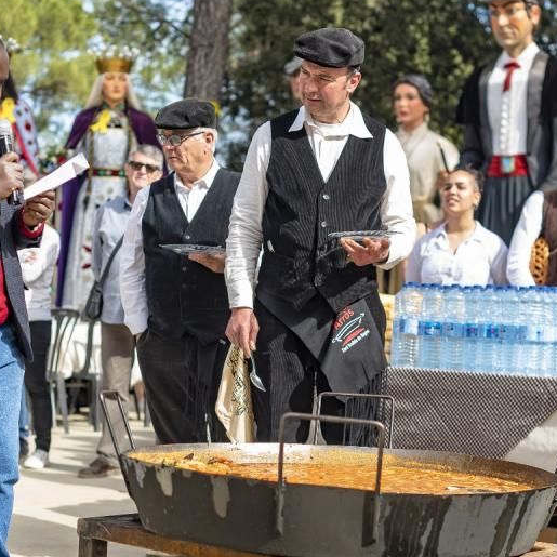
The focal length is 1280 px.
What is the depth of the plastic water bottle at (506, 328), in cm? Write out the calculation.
Endpoints: (505, 287), (504, 370)
True size ≈ 36.7 cm
Size in the image = √((505 - 504)² + (370 - 287)²) = 83 px
Distance = focal length · true size / size in the image = 1280 · 36.7 / 83 = 566.0 cm
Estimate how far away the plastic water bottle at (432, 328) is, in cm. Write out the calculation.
Endpoints: (429, 285), (436, 362)
True size ≈ 35.7 cm
Size in the image = √((436 - 429)² + (362 - 285)²) = 77 px
Distance = focal length · true size / size in the image = 1280 · 35.7 / 77 = 593.5 cm
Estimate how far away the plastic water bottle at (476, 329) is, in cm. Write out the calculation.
Endpoints: (479, 287), (475, 371)
True size ≈ 37.9 cm
Size in the image = √((479 - 475)² + (371 - 287)²) = 84 px
Distance = focal length · true size / size in the image = 1280 · 37.9 / 84 = 577.5 cm
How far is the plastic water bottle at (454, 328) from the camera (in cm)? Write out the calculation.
Endpoints: (455, 287), (454, 368)
True size ≈ 37.0 cm
Size in the image = √((455 - 454)² + (368 - 287)²) = 81 px
Distance = focal length · true size / size in the image = 1280 · 37.0 / 81 = 584.7 cm
